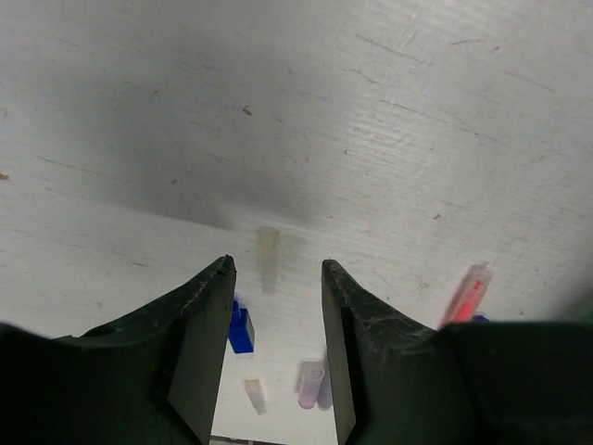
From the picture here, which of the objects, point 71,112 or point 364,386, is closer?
point 364,386

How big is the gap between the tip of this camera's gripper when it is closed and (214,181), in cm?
4.4

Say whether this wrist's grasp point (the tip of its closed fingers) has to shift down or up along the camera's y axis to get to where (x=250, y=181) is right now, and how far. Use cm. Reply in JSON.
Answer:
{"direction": "up", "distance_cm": 3.5}

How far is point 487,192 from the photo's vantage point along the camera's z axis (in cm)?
15.5

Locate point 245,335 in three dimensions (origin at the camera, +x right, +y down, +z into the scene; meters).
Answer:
(-0.024, 0.058, 0.193)

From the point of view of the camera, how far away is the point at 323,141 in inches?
5.51

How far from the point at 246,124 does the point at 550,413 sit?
124mm

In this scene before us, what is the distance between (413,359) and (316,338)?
0.178 m

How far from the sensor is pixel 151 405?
69mm

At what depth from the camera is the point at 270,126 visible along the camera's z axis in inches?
5.36

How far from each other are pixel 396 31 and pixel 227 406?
10.05 inches

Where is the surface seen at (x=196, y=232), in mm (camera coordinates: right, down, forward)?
(-42, 3, 166)

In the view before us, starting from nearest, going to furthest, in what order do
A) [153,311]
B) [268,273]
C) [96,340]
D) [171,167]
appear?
[96,340]
[153,311]
[171,167]
[268,273]

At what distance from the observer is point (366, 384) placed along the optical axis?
0.068m

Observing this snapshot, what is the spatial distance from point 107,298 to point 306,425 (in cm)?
18.4

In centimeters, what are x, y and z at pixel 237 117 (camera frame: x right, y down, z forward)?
(-1.9, -4.0, 13.4)

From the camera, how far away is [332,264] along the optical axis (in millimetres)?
135

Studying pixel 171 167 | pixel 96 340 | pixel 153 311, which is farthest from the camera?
pixel 171 167

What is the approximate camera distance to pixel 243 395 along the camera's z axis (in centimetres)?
25.4

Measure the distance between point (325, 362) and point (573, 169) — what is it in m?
0.165

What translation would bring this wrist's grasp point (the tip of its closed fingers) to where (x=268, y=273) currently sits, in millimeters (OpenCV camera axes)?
(-5, 7, 32)

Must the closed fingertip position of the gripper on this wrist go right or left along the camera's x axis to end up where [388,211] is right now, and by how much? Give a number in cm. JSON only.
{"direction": "right", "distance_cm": 4.9}

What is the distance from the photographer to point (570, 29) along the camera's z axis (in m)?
0.118

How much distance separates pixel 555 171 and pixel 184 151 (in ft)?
0.498

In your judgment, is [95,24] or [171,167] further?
[171,167]

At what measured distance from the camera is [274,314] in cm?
20.1

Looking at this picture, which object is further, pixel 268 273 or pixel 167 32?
pixel 268 273
